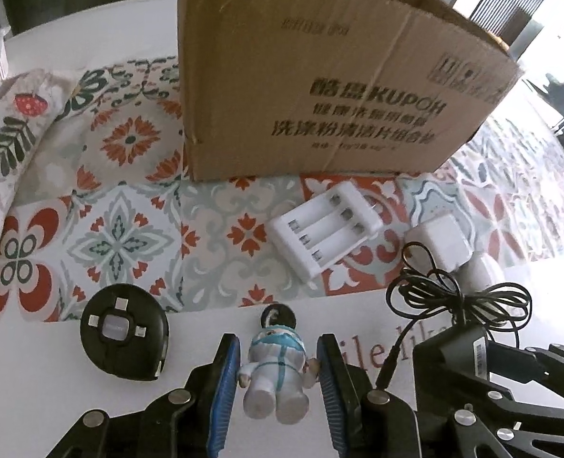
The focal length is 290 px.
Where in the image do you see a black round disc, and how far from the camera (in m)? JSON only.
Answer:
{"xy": [123, 339], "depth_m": 0.131}

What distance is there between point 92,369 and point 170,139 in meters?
0.185

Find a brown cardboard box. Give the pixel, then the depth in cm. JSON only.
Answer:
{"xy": [329, 74], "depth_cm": 13.8}

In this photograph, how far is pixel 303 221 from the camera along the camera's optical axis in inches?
8.10

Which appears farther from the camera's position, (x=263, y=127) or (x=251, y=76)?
(x=263, y=127)

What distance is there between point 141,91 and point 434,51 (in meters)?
0.260

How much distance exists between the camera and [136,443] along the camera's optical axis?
0.055 meters

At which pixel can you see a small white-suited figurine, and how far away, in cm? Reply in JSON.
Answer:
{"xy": [277, 367], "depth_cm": 9.7}

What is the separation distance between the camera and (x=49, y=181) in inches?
7.46

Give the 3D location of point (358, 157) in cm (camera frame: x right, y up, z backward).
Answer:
(5.9, 5.7, -21.9)

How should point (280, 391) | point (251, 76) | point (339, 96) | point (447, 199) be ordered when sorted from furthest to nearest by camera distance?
point (447, 199) → point (339, 96) → point (251, 76) → point (280, 391)

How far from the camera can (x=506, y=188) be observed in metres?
0.309

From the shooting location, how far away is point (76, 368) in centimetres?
13.7

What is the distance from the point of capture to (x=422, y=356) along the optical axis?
12.9 centimetres

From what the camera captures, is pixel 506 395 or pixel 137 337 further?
pixel 137 337

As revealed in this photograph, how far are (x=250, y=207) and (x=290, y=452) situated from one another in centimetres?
16.9

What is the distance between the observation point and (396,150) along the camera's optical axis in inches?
8.57

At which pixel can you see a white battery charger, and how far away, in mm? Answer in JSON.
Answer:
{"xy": [324, 227], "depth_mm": 208}

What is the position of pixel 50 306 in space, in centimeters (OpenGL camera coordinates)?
(-15.9, -4.7, -15.0)

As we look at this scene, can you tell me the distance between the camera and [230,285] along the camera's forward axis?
183mm

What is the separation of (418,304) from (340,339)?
5.7 centimetres
